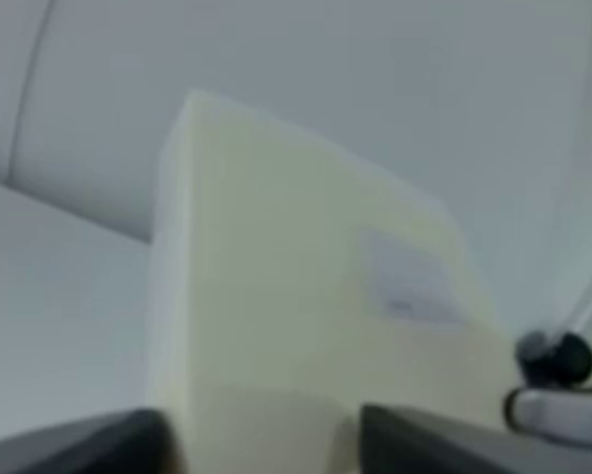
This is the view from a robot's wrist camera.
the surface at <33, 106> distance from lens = 47.5 cm.
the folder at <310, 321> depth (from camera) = 10.8 cm.
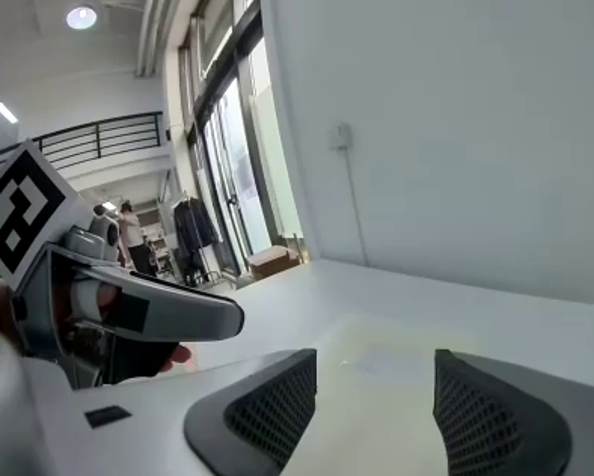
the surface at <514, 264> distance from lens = 41.2 cm.
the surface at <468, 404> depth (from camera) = 5.2 cm.
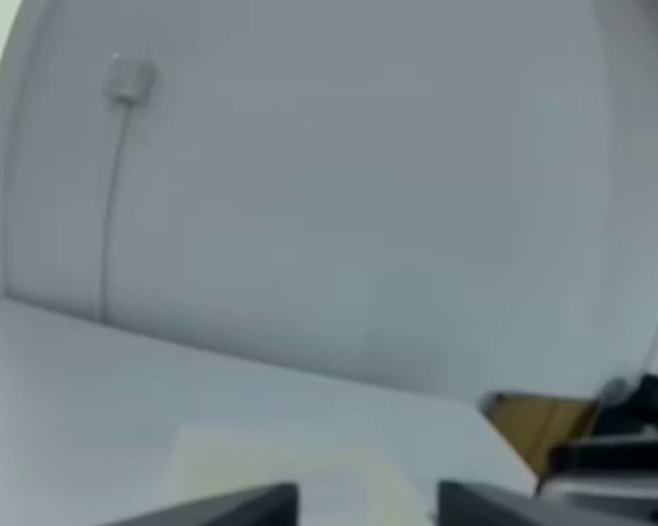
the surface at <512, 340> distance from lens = 78.2 cm.
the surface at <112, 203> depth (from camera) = 61.7 cm.
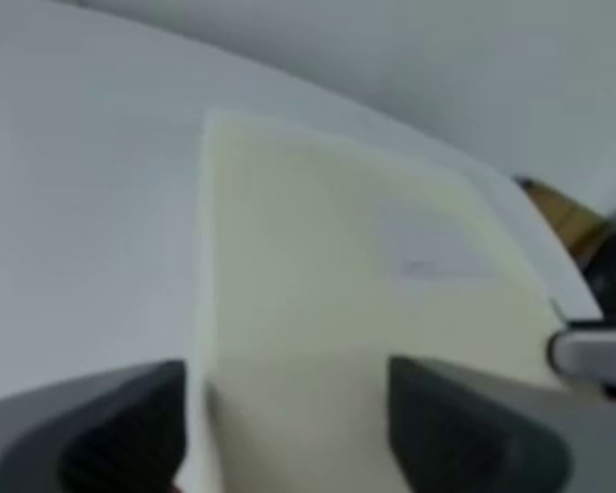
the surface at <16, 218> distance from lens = 17.0 cm.
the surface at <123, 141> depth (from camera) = 25.0 cm.
